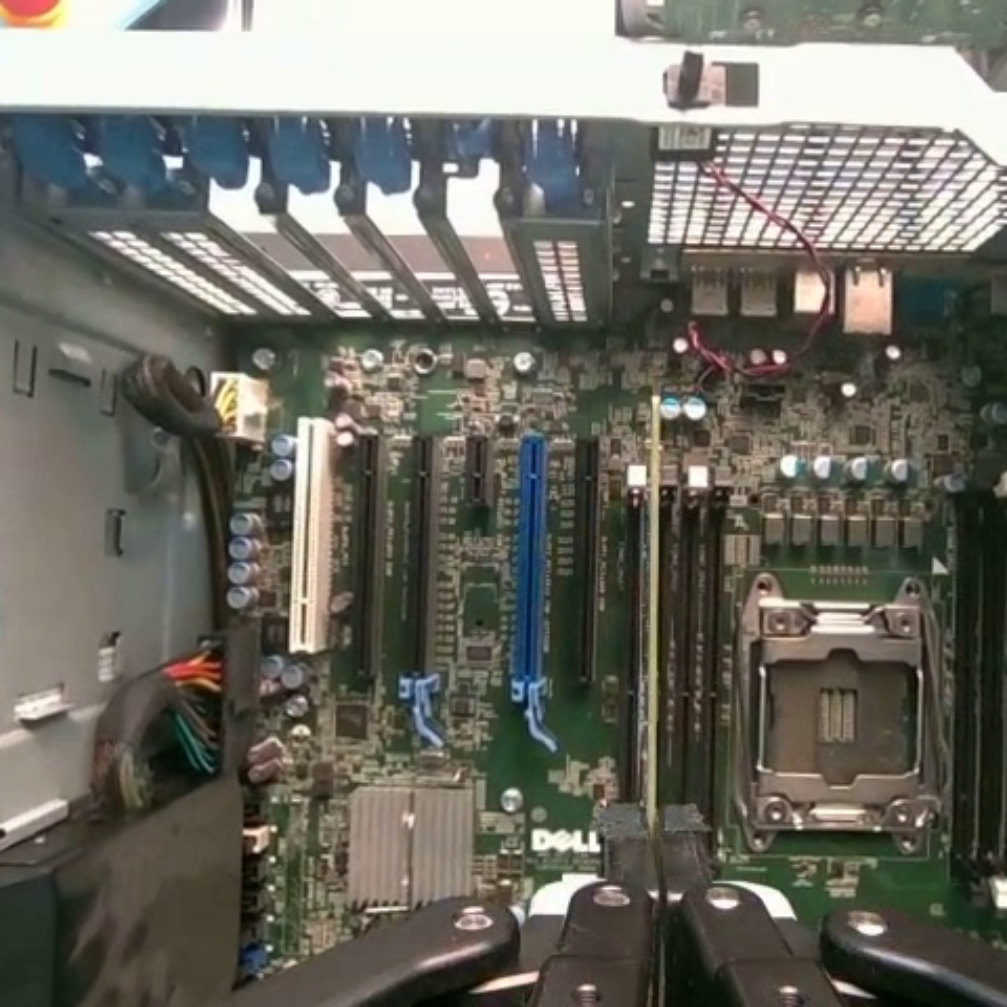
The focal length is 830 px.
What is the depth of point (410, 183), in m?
0.207
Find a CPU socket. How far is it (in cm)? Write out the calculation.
Location: (840, 710)
Edge pixels: (837, 829), (843, 603)
Size in pixels = √((843 − 837)² + (829 − 603)²) = 226 px
True size ≈ 8.4 cm
Depth = focal length × true size / size in pixels = 830 × 8.4 / 226 = 30.8 cm
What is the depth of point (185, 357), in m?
0.293
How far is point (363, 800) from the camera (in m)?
0.304
